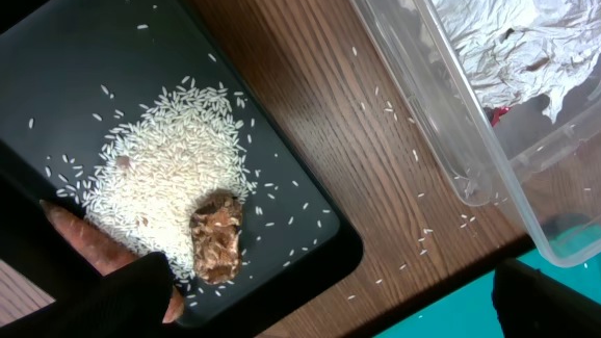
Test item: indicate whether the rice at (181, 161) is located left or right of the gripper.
left
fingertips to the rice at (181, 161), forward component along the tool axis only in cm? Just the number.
14.2
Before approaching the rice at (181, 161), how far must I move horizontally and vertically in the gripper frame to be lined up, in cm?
10.9 left and 4.0 down
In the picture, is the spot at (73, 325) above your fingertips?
no
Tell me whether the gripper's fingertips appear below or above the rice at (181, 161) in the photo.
below
